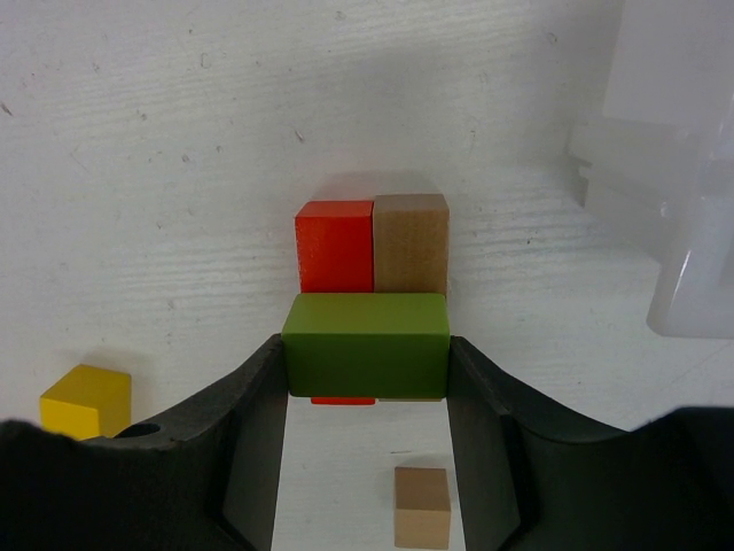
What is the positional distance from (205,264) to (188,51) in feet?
0.253

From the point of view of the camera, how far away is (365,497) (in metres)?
0.226

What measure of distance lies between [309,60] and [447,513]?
0.619 ft

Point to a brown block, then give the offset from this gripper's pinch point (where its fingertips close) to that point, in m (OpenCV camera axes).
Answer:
(411, 243), offset (0.013, -0.031, -0.001)

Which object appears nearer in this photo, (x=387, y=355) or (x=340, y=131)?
(x=387, y=355)

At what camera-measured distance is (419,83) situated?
0.151 m

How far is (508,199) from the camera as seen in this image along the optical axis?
16.5 cm

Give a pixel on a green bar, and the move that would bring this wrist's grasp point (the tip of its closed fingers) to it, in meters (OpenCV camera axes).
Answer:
[366, 344], offset (-0.002, 0.001, -0.013)

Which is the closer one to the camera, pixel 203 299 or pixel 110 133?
pixel 110 133

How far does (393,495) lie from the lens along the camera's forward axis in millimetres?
204

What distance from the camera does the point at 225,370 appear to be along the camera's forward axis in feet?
0.658

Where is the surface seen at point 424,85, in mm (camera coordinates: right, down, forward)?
(16, -66, 151)

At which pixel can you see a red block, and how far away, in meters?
(335, 246), 0.150 meters

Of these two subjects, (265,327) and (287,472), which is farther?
(287,472)

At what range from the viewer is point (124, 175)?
0.553ft

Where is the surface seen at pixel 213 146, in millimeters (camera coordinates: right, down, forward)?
(-59, -49, 163)

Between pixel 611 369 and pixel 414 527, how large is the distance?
11.0 centimetres

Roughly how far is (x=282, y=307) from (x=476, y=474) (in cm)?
10.9

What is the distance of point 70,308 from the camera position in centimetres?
19.2

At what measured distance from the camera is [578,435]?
0.217ft
